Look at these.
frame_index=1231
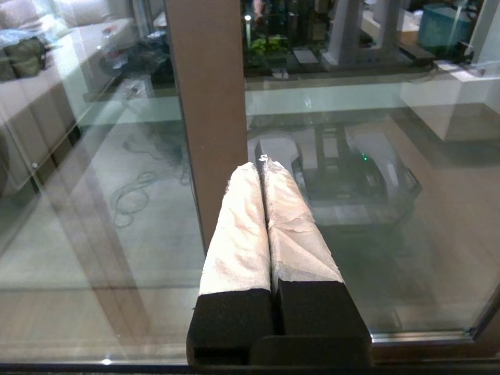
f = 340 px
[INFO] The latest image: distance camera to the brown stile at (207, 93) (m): 0.395
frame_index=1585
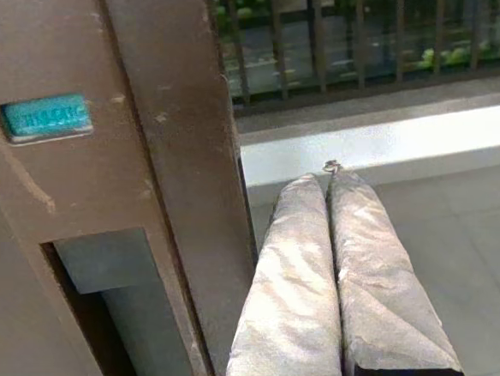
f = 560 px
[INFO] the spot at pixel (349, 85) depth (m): 1.892
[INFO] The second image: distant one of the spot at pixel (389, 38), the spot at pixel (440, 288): spot at pixel (389, 38)
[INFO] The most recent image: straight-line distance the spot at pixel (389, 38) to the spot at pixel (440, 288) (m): 0.837
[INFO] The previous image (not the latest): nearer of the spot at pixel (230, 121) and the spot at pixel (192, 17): spot at pixel (192, 17)
